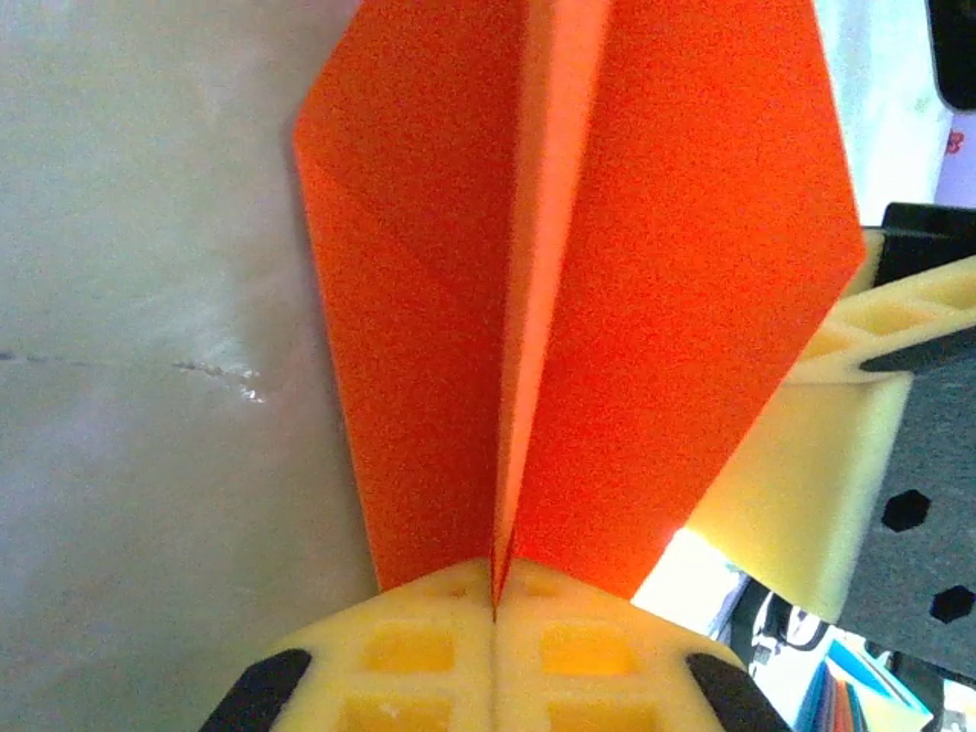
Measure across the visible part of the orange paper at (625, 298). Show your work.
Real size ≈ 5.8 cm
Edges: (324, 298), (834, 298)
Apparent size = 834 − 324 = 510 px
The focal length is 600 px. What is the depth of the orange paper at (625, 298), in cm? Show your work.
Depth = focal length × real size / apparent size = 600 × 5.8 / 510 = 6.8 cm
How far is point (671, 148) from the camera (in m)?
0.061
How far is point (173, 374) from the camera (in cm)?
6.1
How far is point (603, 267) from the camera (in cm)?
6.7
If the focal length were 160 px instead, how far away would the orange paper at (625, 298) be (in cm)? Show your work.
Depth = focal length × real size / apparent size = 160 × 5.8 / 510 = 1.8 cm
